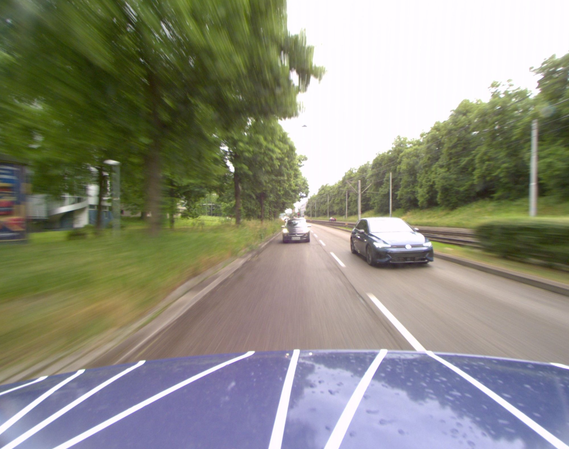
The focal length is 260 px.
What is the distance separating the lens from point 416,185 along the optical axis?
47.6 m

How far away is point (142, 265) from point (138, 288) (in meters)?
0.64

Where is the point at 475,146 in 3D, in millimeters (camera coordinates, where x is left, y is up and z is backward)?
(-30809, 12544, -39780)

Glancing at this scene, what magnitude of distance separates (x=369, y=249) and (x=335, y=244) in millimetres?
6263

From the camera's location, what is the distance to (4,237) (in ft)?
37.6

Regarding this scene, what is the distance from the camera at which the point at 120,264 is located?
4554mm

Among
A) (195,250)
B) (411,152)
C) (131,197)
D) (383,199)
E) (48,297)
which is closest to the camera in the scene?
(48,297)

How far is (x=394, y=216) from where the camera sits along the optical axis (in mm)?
53139

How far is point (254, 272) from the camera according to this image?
823cm

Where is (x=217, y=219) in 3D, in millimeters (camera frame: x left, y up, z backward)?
(13625, 947, -54175)

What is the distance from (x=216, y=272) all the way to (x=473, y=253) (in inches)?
345

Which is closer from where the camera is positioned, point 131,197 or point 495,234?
point 495,234

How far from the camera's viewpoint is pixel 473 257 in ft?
26.5

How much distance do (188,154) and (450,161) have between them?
147ft

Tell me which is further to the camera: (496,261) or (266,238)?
(266,238)

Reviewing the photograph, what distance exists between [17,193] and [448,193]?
45.7m

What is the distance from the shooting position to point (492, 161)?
101 feet

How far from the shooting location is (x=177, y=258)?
5.73 metres

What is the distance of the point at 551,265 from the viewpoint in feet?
19.7

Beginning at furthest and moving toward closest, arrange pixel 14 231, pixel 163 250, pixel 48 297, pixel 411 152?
pixel 411 152 → pixel 14 231 → pixel 163 250 → pixel 48 297

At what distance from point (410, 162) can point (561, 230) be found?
5421 cm

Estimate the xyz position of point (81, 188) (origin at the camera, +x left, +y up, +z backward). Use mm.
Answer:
(13900, 2497, -18552)

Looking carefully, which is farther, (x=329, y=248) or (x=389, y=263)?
(x=329, y=248)
